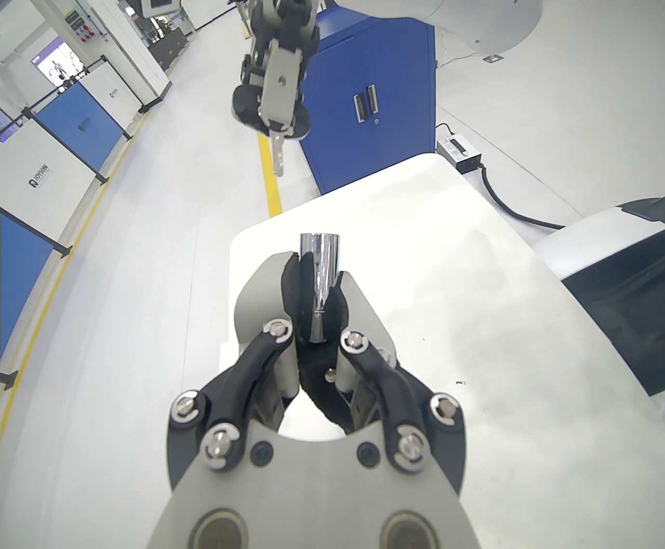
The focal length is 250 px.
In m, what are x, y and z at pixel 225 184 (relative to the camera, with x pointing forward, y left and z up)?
(2.137, 0.806, 0.821)

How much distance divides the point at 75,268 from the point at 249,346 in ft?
10.860

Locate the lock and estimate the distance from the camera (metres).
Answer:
[319, 281], 0.113 metres

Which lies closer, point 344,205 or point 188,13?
point 344,205

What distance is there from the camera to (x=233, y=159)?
7.641 feet

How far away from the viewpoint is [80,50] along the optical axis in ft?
12.498

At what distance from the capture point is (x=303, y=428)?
363 millimetres

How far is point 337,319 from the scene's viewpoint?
0.110 metres

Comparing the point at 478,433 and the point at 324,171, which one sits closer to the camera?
the point at 478,433

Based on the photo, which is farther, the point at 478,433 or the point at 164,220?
the point at 164,220

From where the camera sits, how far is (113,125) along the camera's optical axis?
391.1 centimetres

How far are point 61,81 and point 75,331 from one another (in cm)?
495.3

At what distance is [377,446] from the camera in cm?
6.1

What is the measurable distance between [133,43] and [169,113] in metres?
1.833

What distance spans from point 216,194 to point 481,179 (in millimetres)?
1921

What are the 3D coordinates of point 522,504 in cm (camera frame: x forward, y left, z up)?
(25.9, -24.0, -26.4)

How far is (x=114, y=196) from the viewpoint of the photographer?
2.971 metres

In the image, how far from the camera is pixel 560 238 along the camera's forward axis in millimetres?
654
